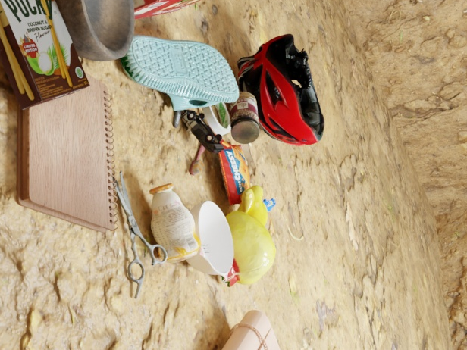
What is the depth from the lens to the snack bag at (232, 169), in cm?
128.5
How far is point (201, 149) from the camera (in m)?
1.232
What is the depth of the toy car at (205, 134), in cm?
119.7
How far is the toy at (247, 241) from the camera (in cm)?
119.5
